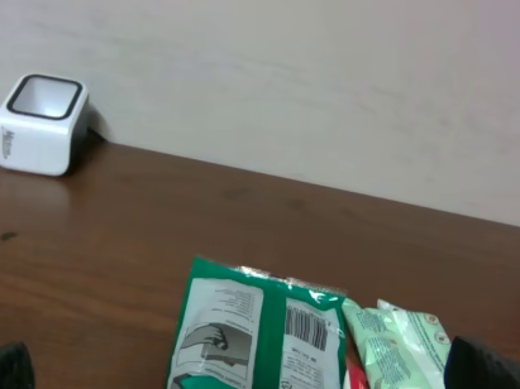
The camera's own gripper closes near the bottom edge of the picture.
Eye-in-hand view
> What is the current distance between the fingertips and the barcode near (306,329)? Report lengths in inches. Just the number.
9.5
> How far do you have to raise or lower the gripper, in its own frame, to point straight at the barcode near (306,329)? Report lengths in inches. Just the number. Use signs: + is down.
+5.4
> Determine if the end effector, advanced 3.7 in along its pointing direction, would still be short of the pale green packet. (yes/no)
yes
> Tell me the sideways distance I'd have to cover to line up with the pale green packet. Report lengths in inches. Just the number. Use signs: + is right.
+5.4
